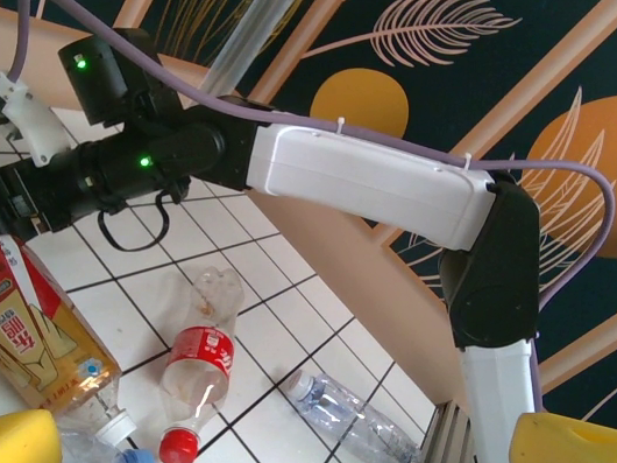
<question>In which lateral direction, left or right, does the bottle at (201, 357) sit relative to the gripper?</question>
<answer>It's left for the bottle at (201, 357).</answer>
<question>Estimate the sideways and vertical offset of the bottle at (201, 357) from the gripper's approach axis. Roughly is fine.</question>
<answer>Shift 7 cm left and 19 cm down.</answer>
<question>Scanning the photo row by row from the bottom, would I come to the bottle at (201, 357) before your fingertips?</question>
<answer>No.</answer>
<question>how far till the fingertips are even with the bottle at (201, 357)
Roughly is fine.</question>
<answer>Approximately 27 cm.</answer>
